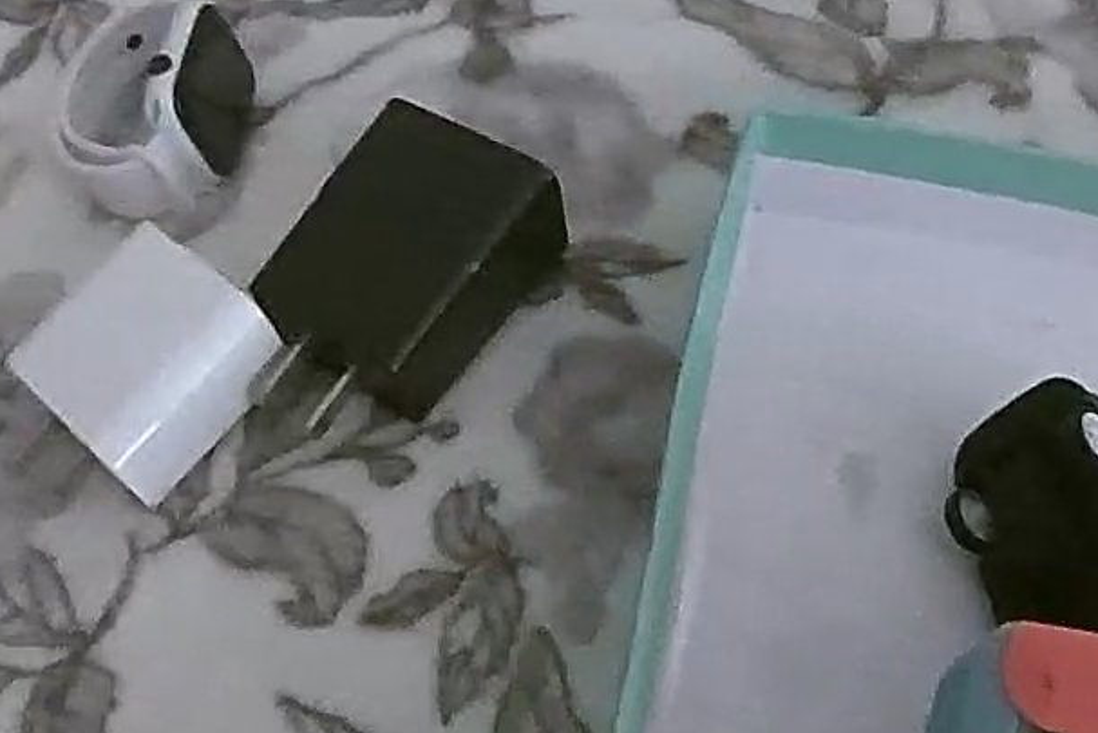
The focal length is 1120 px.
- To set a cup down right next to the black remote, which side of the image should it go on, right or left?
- Right
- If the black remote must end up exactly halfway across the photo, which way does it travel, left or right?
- Left
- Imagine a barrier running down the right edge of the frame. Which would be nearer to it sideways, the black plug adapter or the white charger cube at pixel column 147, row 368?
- The black plug adapter
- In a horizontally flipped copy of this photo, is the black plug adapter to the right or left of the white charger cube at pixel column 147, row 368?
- Left
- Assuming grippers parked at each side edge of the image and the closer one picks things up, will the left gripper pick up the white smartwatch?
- Yes
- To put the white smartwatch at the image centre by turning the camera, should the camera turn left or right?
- Left
